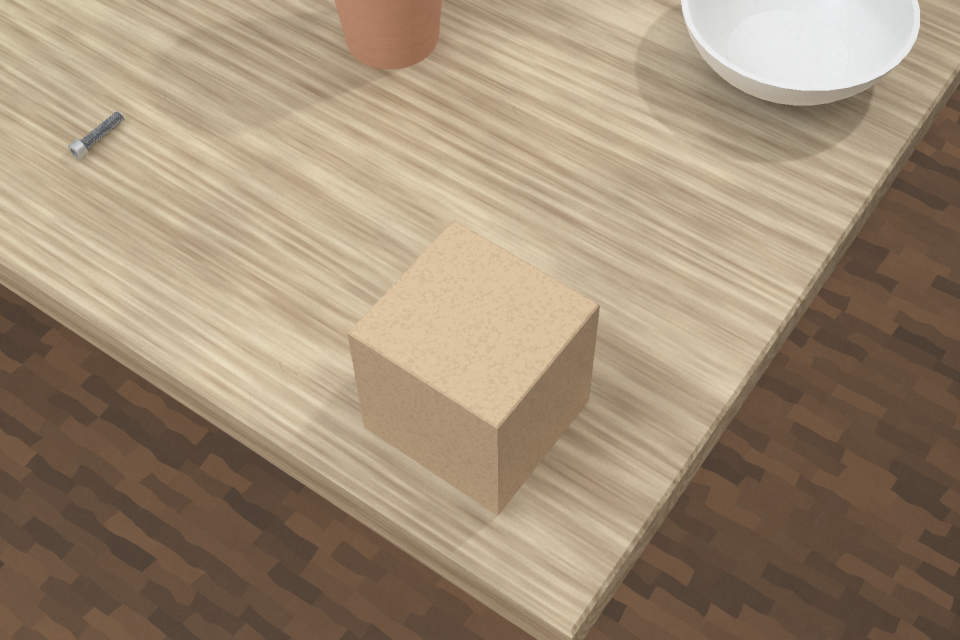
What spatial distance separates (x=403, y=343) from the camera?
0.502 m

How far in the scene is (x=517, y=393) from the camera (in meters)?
0.490

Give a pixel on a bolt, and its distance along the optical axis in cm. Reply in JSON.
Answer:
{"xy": [94, 135], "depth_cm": 65.6}

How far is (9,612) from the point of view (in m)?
1.273

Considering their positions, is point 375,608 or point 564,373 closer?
point 564,373

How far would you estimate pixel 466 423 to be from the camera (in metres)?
0.496

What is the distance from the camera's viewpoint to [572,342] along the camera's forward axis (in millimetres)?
507

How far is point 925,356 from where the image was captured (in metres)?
1.421

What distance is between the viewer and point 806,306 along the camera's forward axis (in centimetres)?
62.8

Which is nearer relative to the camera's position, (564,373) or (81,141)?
(564,373)

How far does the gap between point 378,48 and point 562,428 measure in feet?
0.770

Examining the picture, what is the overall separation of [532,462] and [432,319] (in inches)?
3.24

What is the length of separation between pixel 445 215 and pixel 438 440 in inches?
5.75

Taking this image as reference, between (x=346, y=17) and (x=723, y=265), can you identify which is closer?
(x=723, y=265)

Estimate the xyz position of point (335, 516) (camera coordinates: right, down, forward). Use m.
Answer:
(-0.146, 0.199, 1.325)

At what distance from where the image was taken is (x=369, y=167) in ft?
2.136

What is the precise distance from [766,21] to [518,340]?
29.2 centimetres

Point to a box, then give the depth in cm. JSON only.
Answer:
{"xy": [474, 364], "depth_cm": 49.7}

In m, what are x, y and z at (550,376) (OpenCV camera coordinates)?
(0.027, 0.022, 0.505)
